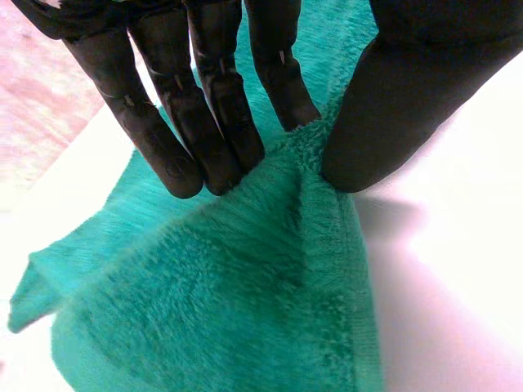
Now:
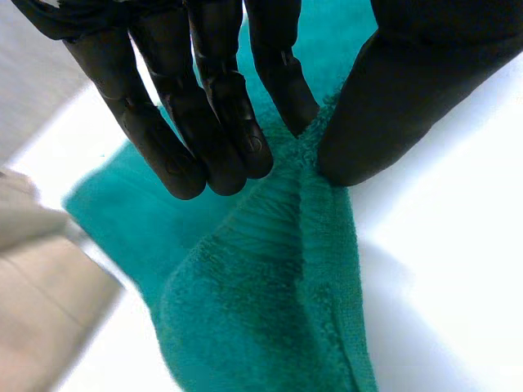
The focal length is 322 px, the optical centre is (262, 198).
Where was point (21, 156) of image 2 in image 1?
out of view
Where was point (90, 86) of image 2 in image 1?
[53, 170]
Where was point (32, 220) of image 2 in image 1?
out of view
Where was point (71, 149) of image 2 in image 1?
[19, 246]
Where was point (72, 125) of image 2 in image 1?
[28, 216]
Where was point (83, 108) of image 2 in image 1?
[42, 194]
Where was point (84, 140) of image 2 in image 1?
[33, 234]
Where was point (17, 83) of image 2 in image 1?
out of view
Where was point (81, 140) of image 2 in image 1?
[30, 234]
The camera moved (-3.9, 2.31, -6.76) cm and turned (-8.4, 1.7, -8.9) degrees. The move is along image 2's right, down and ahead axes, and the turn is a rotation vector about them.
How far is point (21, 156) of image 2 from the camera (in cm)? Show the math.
Same point in image 1: out of view, so can't triangulate
Estimated depth ≈ 53.3 cm
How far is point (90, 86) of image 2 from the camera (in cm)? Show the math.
Same point in image 1: (53, 170)
Lens distortion: small
Corrected for the turn = (53, 170) rotated by (8.4, -1.7, 8.9) degrees = (43, 86)
Shift in x = 43 - 90 = -47 px
Pixels from centre = 43 - 262 = -219 px
Depth = (focal length * move right - pixels from centre * move ahead) / shift = (322 * (-3.9) - (-219) * (-6.76)) / (-47) = (-1255.8 - 1480.44) / (-47) = -2736.24 / (-47) = 58.2 cm
